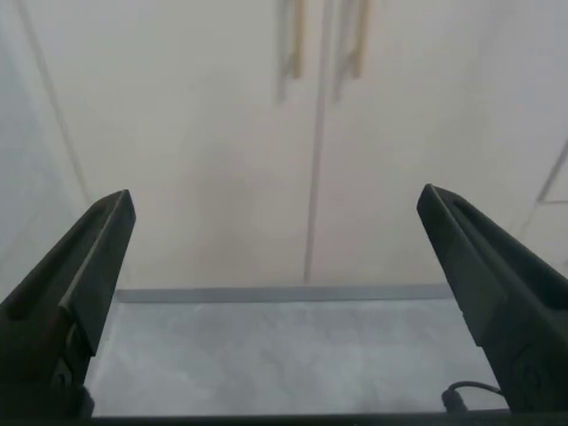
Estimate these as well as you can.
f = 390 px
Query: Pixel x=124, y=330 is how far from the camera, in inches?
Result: 32.0 inches.
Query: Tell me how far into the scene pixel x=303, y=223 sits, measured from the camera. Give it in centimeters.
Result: 71.3 centimeters.
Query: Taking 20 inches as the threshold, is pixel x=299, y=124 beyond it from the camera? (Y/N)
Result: Y
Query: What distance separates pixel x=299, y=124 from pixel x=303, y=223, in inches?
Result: My estimate is 7.6 inches.
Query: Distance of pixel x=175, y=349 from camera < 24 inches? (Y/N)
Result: N
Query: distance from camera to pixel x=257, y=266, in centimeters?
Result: The depth is 76.6 centimeters.
